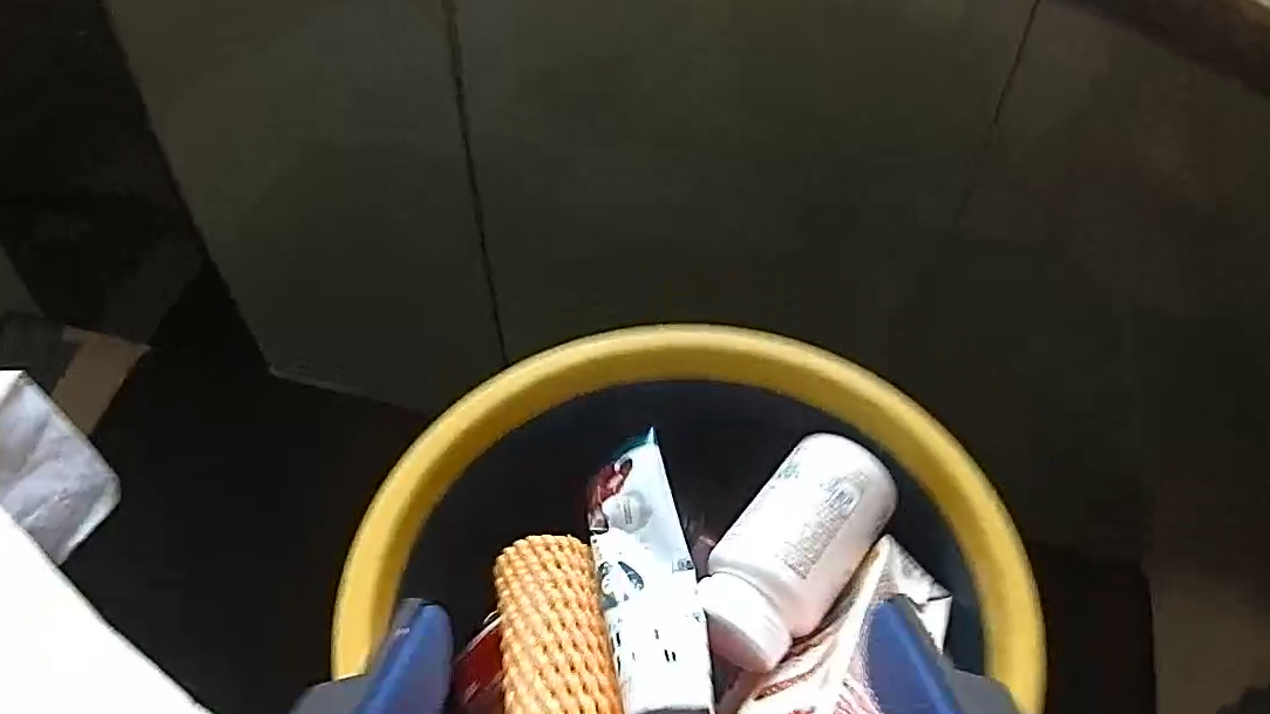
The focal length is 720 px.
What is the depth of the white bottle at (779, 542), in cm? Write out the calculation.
Physical span ≈ 4.4 cm
Endpoints: (742, 513), (840, 592)
Apparent span = sqrt((840 - 742)^2 + (592 - 513)^2) = 126 px
Distance = focal length * physical span / apparent span = 720 * 4.4 / 126 = 25.1 cm
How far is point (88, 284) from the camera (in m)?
0.90
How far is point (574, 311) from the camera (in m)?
0.71
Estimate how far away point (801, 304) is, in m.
0.63
